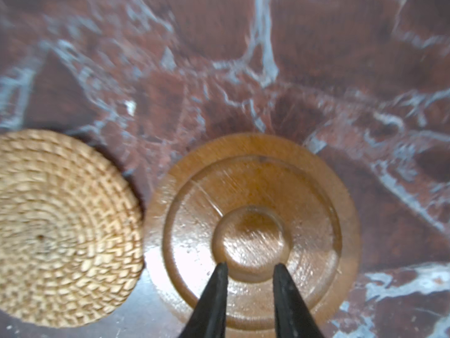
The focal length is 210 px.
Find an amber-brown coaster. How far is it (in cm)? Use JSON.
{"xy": [250, 205], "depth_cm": 10.4}
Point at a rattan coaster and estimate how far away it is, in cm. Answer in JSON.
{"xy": [49, 215], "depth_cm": 11.1}
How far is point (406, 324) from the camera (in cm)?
12.4
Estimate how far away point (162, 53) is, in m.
0.102
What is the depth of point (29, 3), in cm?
9.9
